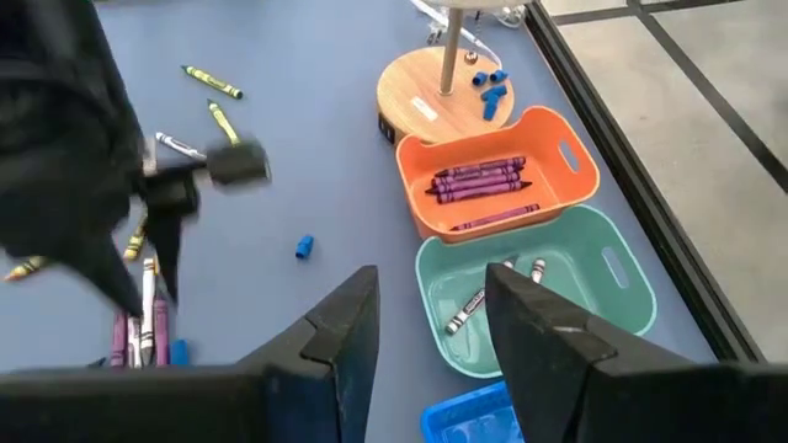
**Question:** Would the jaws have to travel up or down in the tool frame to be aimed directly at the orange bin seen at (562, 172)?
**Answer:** down

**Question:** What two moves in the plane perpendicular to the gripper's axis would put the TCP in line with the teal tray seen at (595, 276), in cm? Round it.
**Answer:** right: 15 centimeters, down: 10 centimeters

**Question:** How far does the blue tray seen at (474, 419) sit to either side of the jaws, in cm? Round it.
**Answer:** right: 5 centimeters

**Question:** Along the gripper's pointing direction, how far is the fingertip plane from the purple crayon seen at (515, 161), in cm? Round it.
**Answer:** approximately 29 centimeters

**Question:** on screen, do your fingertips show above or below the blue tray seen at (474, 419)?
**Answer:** above

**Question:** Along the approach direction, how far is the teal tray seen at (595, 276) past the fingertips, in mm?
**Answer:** approximately 189 millimeters

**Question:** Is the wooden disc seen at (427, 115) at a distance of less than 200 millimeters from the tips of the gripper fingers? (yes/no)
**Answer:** no

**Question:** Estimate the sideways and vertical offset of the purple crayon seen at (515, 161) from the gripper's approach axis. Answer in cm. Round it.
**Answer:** right: 11 centimeters, down: 3 centimeters

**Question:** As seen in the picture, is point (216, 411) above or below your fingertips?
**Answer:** below

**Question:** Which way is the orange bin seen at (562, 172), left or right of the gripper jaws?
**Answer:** right

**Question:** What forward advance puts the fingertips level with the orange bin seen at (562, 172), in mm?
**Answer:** approximately 260 millimeters

